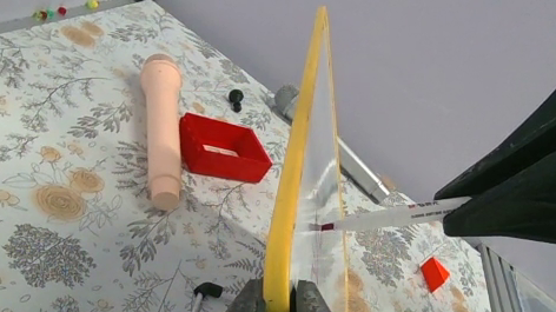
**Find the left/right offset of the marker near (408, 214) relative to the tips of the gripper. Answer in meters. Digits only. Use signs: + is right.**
+0.061

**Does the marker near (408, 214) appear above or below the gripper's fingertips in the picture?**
above

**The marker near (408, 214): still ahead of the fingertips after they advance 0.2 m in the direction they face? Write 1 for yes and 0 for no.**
0

